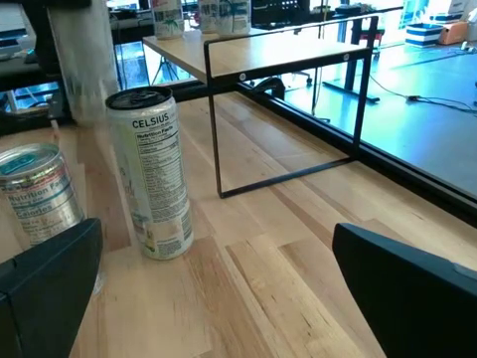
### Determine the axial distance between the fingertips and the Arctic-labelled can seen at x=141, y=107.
14.6 centimetres ahead.

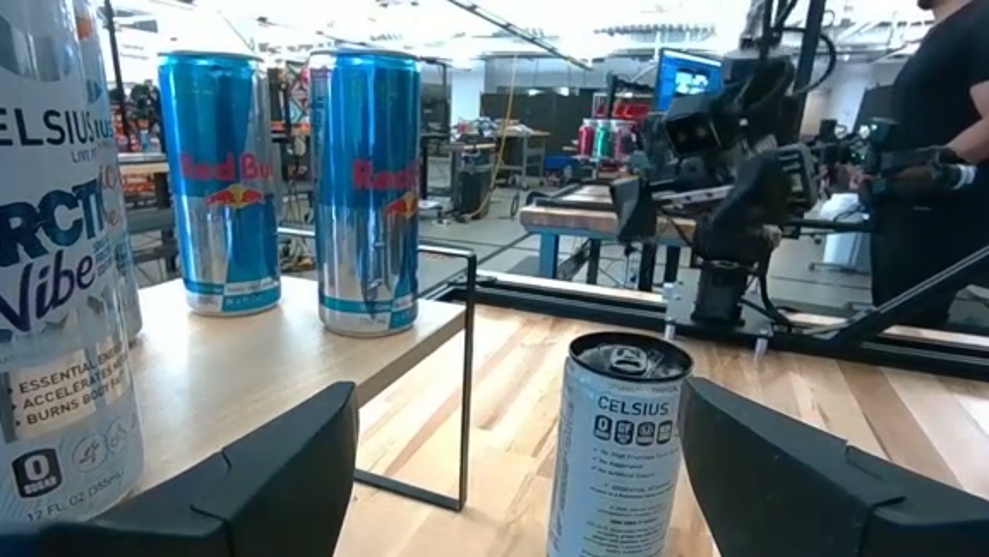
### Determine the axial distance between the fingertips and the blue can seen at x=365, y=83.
17.2 centimetres ahead.

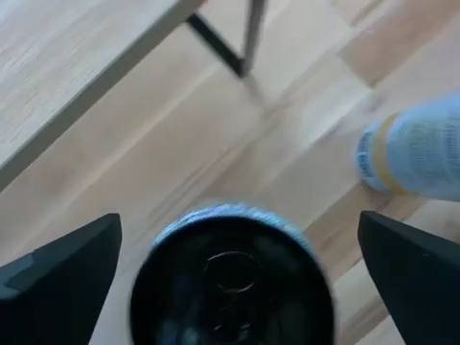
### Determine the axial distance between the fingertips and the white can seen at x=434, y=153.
3.9 centimetres ahead.

